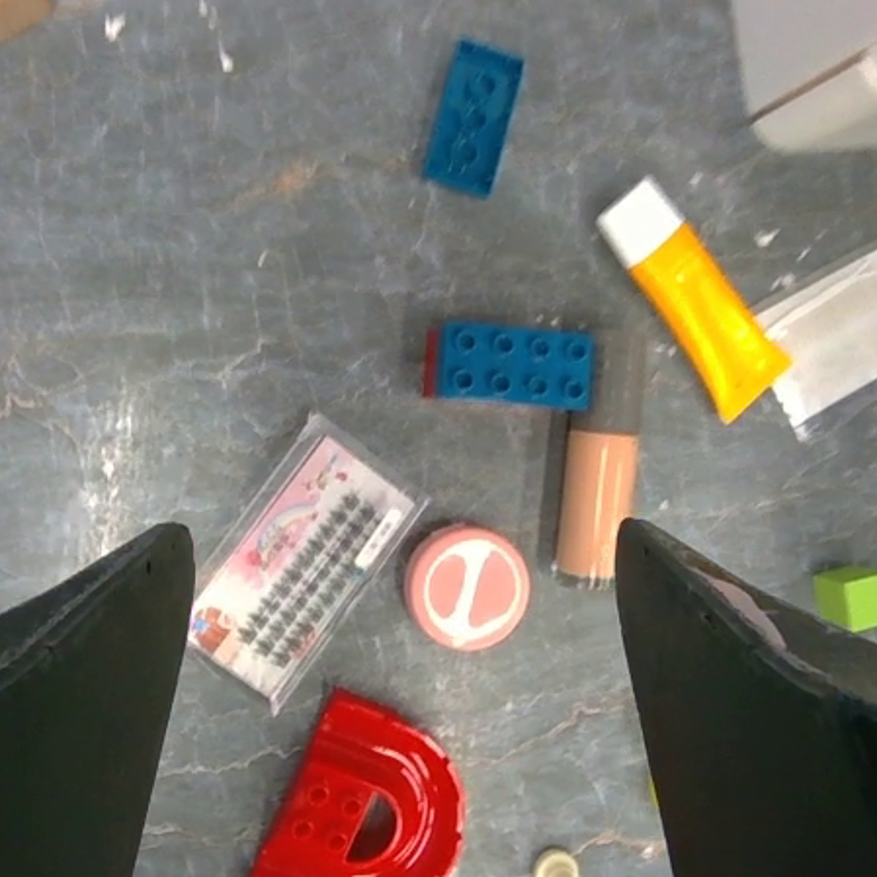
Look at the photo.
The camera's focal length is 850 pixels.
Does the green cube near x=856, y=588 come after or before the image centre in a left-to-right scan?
after
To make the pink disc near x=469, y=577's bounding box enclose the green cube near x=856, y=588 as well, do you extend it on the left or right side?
right
